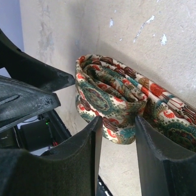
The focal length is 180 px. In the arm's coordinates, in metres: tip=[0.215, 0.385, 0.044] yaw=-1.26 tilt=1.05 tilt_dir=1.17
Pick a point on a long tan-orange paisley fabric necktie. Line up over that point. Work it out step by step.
Long tan-orange paisley fabric necktie: pixel (107, 94)
Where the gripper would land: (118, 119)
Gap right in the image ≈ -0.008 m
Gap up in the image ≈ 0.020 m
Image right, in the arm's axes = (cos(yaw), sin(yaw)) = (cos(-1.26), sin(-1.26)) = (0.306, -0.952)
Image up, in the arm's axes = (-sin(yaw), cos(yaw)) = (0.952, 0.306)
Move = gap right * image right + gap up * image up = -0.008 * (0.306, -0.952) + 0.020 * (0.952, 0.306) = (0.017, 0.014) m
Target = tip + move = (0.215, 0.385) + (0.017, 0.014) = (0.232, 0.399) m
Distance to move = sqrt(0.017^2 + 0.014^2) = 0.022 m
Lined up before the move (within 0.02 m)? 0.022 >= 0.02, so no
